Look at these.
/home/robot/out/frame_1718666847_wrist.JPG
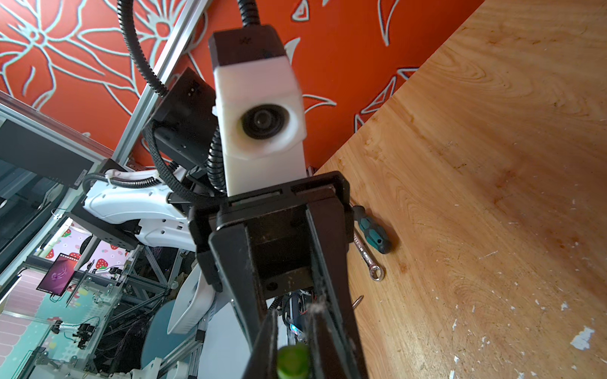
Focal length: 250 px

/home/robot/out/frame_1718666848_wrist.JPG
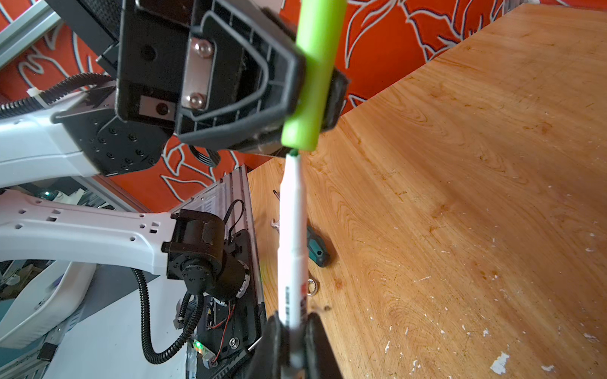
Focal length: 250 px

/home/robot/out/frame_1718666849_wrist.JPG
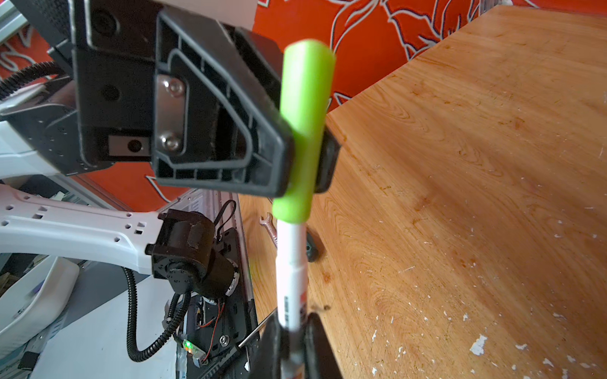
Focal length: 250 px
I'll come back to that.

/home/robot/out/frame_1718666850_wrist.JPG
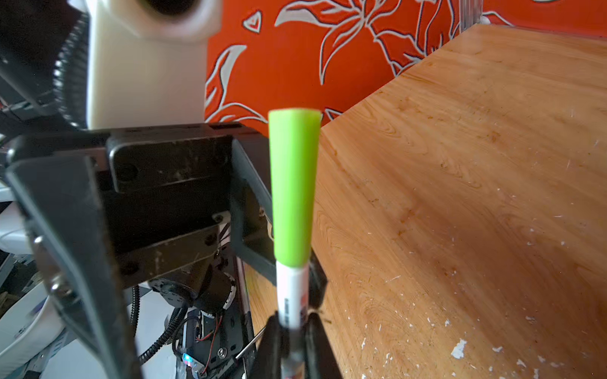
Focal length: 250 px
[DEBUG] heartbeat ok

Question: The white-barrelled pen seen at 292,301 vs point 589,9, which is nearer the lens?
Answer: the white-barrelled pen seen at 292,301

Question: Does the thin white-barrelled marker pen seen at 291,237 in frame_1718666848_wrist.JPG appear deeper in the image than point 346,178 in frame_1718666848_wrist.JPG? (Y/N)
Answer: N

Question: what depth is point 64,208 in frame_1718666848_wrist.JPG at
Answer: 11.4 in

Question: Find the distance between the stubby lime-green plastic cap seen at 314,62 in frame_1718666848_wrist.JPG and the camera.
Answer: 2.7 in

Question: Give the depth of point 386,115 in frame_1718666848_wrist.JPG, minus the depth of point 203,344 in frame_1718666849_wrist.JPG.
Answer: 6.3 in

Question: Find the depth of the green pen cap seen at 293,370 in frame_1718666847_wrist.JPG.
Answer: 3.0 in

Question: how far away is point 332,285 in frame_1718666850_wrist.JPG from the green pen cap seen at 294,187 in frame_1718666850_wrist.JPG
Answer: 13.5 in

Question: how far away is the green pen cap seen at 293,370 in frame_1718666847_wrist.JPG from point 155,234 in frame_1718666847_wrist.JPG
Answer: 15.6 in

